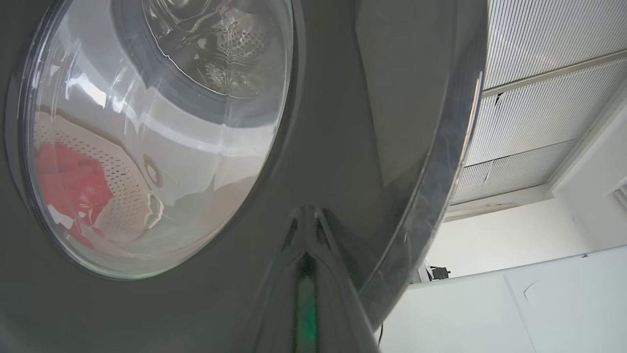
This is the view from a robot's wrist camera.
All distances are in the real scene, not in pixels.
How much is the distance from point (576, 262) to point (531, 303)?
around 0.313 metres
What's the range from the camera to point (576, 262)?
around 1.057 metres
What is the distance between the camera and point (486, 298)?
around 1.072 metres
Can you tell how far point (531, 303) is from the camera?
around 1.023 metres
